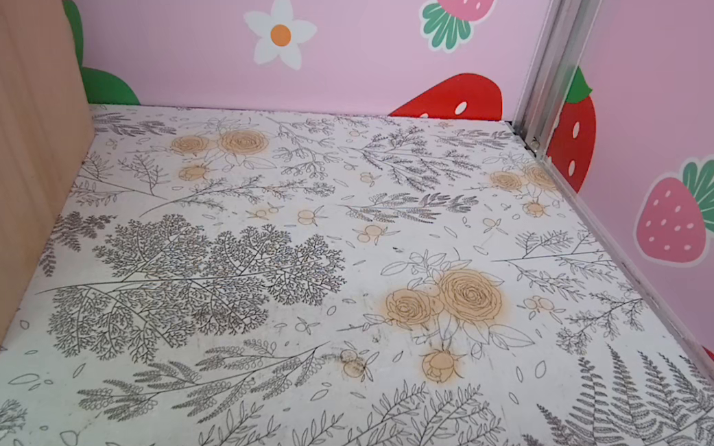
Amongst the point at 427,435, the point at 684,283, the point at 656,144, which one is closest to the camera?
the point at 427,435

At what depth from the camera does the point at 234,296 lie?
26.1 cm

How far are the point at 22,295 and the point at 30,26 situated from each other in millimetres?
139

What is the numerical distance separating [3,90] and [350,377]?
0.703 ft

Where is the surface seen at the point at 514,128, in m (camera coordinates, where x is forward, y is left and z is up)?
(0.522, -0.182, 0.101)

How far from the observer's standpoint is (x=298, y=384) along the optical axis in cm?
22.2

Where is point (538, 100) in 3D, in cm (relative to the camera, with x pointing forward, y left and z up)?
(49.1, -19.8, 12.4)

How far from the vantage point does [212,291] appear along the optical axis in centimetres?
26.1

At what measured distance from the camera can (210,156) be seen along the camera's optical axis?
0.365 m

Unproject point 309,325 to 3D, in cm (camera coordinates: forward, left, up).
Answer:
(24.9, 2.5, -5.2)

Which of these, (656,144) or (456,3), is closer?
(656,144)

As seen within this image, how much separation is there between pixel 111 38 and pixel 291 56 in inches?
6.13

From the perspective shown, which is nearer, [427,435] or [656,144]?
[427,435]

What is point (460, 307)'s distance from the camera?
26.9 centimetres

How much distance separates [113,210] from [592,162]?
41.4 cm

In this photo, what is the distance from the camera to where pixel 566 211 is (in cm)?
35.9

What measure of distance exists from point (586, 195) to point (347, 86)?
0.261m

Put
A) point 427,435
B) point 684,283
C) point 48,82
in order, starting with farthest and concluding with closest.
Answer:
point 684,283, point 48,82, point 427,435

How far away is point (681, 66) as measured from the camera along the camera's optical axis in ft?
1.106

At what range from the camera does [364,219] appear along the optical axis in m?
0.325

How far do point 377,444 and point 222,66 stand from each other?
1.184ft

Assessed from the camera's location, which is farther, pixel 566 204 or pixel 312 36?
pixel 312 36

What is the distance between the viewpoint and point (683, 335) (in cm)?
33.8
